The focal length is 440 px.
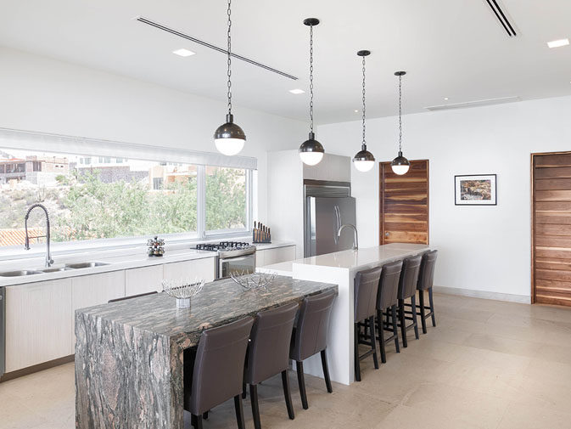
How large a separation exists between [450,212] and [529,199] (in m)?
1.14

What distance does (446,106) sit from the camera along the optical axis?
666cm

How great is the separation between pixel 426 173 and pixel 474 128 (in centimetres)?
101

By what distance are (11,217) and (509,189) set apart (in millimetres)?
6457

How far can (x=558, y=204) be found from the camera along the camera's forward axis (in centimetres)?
633

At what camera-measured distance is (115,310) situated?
2770 mm

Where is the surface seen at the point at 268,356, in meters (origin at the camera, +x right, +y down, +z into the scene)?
(-0.11, 0.91, 2.81)

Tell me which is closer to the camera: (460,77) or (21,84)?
(21,84)

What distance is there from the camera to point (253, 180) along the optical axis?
23.5 feet

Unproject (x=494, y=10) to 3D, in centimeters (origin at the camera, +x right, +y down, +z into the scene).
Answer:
(155, -151, 326)

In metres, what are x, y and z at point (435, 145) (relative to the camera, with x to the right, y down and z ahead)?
(2.44, -1.12, 7.15)

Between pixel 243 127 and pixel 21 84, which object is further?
pixel 243 127

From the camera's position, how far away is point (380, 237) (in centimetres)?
778

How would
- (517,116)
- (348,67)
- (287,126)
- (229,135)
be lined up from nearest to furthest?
(229,135), (348,67), (517,116), (287,126)

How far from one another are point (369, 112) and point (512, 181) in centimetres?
241

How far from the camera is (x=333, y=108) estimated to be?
6841 mm

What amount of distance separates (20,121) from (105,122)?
885mm

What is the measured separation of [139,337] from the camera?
7.74 feet

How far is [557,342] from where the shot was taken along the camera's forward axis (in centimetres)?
472

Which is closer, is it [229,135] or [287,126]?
[229,135]

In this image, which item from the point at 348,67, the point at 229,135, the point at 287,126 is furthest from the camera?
the point at 287,126

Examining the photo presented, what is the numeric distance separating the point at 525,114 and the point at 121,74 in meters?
5.53

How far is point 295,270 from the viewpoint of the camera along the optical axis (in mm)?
3943
